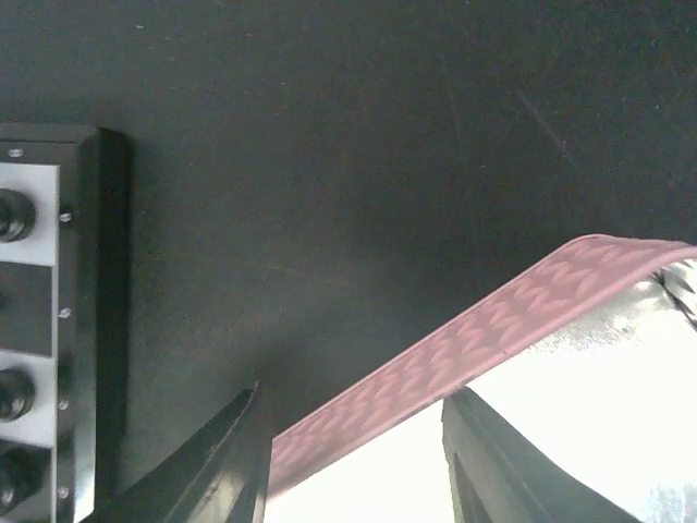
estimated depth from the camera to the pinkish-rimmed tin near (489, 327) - 10.7 cm
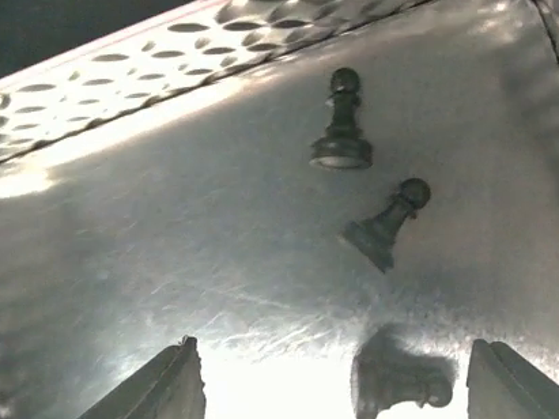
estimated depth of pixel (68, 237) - 15.3 cm
